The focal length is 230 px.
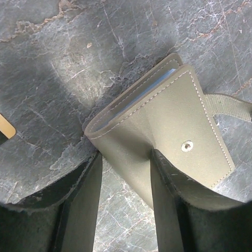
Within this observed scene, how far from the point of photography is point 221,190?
0.754 ft

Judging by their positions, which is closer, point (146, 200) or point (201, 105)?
point (201, 105)

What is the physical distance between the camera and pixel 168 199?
0.261 ft

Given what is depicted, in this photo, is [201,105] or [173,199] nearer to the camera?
[173,199]

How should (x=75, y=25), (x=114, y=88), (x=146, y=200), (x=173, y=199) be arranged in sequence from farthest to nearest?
(x=146, y=200), (x=114, y=88), (x=75, y=25), (x=173, y=199)

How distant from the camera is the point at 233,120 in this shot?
0.203 meters

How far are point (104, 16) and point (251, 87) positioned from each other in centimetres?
14.6

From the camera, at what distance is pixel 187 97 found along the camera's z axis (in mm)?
137

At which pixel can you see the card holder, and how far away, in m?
(164,126), 0.141 m

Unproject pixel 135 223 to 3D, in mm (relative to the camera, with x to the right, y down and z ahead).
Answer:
(8, 82, 190)

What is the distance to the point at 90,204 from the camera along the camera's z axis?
0.101m

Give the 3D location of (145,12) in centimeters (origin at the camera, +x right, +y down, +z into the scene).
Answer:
(1.1, -6.8, 13.5)

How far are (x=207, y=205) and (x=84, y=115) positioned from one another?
0.306ft

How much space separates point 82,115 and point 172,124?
5.6 cm

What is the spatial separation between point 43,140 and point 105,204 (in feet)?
0.230

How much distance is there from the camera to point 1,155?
12.5cm

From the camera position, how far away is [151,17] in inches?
5.43

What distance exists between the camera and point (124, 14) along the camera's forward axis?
13.0 centimetres
